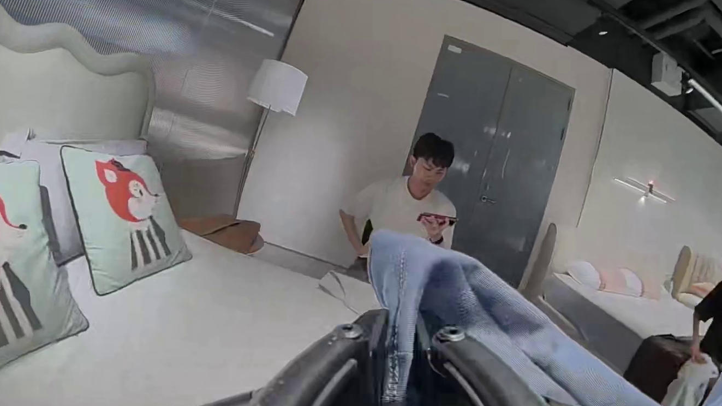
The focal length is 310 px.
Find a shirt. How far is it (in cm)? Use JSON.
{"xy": [386, 203], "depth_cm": 154.3}
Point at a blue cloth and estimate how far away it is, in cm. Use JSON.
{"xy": [532, 346], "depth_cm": 14.4}
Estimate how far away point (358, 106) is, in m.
2.64
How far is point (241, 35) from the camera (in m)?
1.78
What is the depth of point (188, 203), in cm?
167.8
